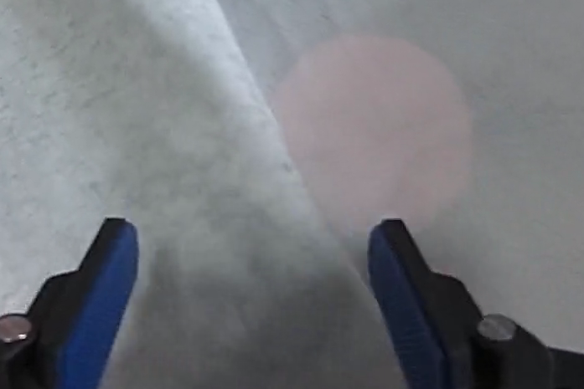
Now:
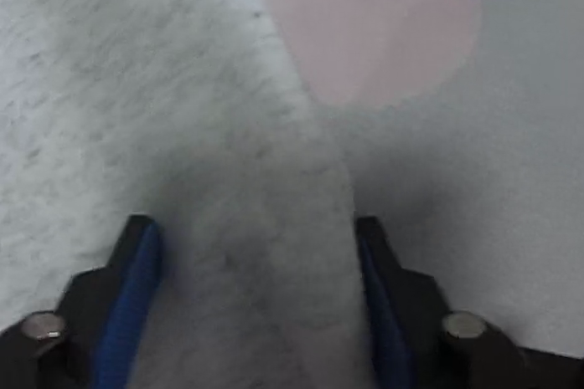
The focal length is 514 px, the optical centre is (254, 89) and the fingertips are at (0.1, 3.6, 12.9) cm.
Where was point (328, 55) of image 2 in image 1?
[343, 194]
